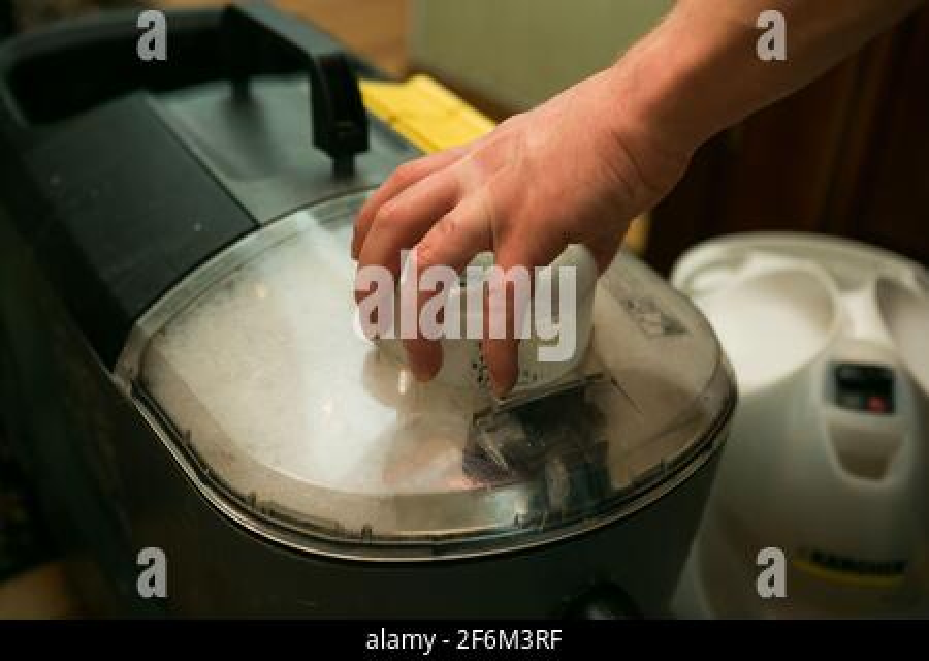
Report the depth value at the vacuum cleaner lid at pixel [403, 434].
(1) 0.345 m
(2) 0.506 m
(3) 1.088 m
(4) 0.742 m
4
